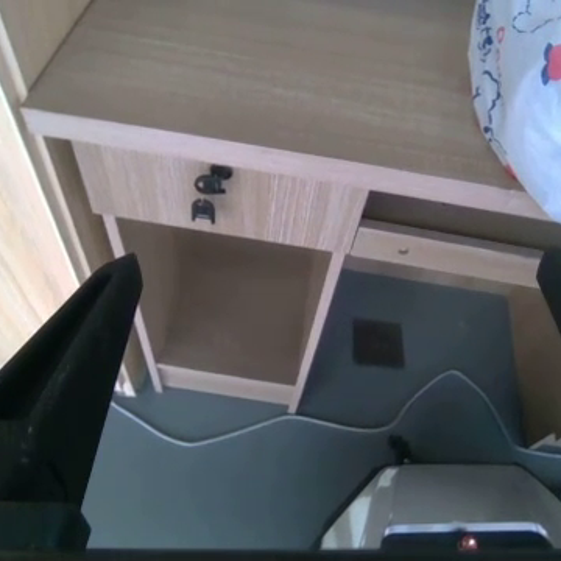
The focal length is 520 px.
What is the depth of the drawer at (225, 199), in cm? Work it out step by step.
Real size ≈ 28.6 cm
Edges: (82, 177), (358, 221)
Size in the image = √((358 - 82)² + (221 - 177)²) = 279 px
Distance = focal length · real size / size in the image = 520 · 28.6 / 279 = 53.3 cm
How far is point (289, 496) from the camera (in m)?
0.957
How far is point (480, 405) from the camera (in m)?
1.074
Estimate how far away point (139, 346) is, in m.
0.937
